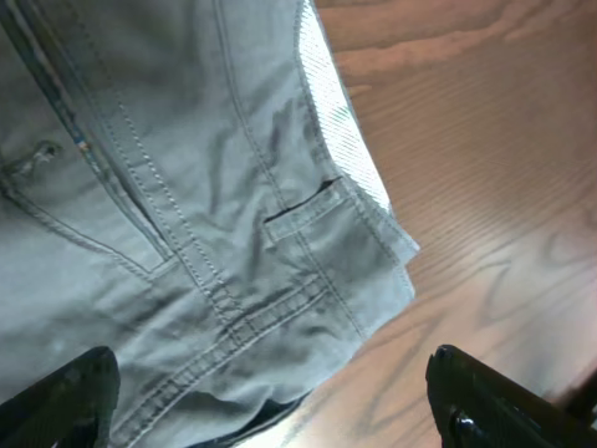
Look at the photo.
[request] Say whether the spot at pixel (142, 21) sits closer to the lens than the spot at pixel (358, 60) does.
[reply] yes
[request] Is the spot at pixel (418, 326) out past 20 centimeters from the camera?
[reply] yes
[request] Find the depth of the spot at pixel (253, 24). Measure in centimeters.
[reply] Its depth is about 19.0 centimeters.
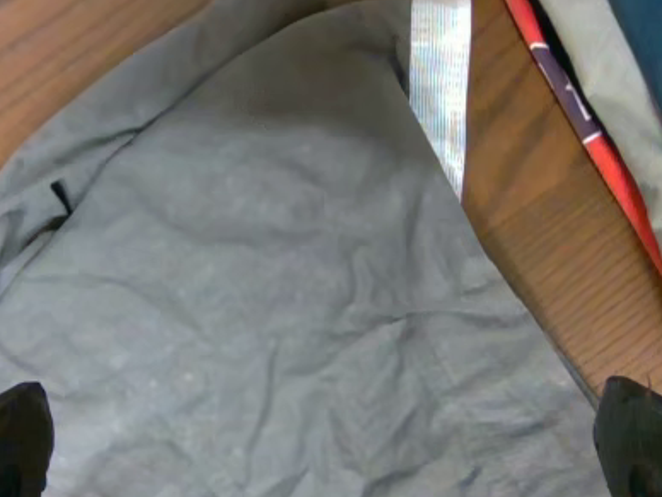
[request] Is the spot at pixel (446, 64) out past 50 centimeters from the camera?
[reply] no
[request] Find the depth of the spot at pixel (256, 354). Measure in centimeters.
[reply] Its depth is about 26.6 centimeters.
